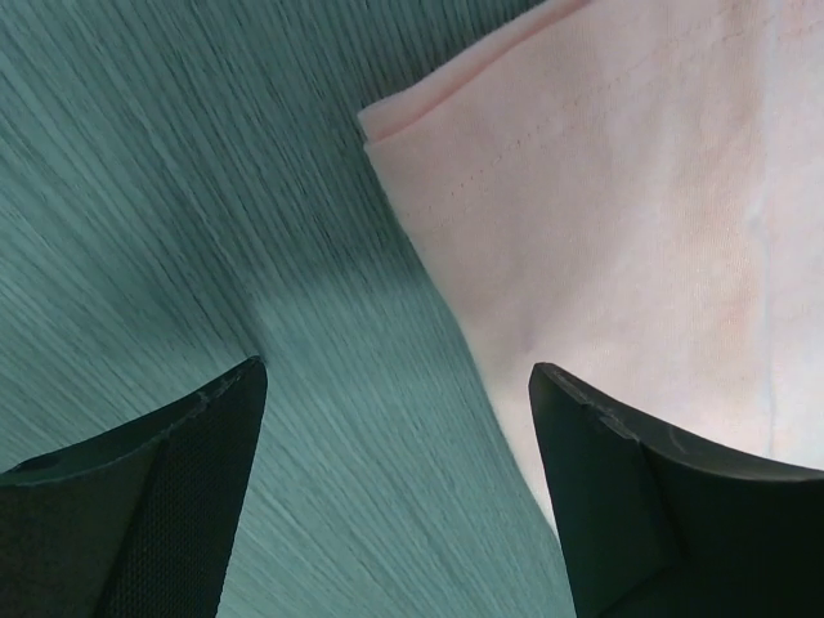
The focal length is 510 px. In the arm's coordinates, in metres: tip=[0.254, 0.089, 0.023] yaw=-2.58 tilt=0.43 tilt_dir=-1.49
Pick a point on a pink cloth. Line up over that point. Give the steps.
Pink cloth: at (601, 180)
Where the gripper would land: (393, 350)
Error right in the picture: about 0.061 m
Error up in the picture: about 0.052 m
Picture right, in the arm's axes = (cos(yaw), sin(yaw)) = (cos(-2.58), sin(-2.58)) = (-0.846, -0.533)
Picture up, in the arm's axes = (-sin(yaw), cos(yaw)) = (0.533, -0.846)
Move = error right * picture right + error up * picture up = 0.061 * (-0.846, -0.533) + 0.052 * (0.533, -0.846) = (-0.024, -0.077) m
Target = tip + move = (0.254, 0.089) + (-0.024, -0.077) = (0.230, 0.012) m
Distance to move = sqrt((-0.024)^2 + (-0.077)^2) = 0.081 m
Already lined up (within 0.02 m)? 0.081 >= 0.02, so no
